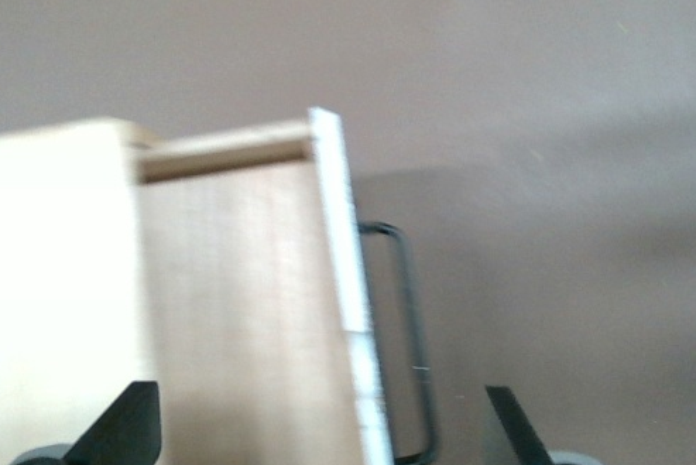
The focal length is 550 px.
Q1. Where along the depth axis is the handle located at (417, 345), counting from the camera? (Unit: centimetres)
A1. 51.3cm

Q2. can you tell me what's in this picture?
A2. a blurry close-up of an open, empty-looking wooden drawer with a dark pull against a plain greyish-brown surface, with the dark tips of a gripper at the bottom.

Q3. Test item: indicate whether the handle located at (417, 345) is located left or right of the gripper.
A3. Right

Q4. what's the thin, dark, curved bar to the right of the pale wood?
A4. it's a handle on the front of a drawer.

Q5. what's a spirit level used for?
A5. it's used to check whether a surface is perfectly horizontal or vertical.

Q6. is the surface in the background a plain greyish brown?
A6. yes, greyish brown

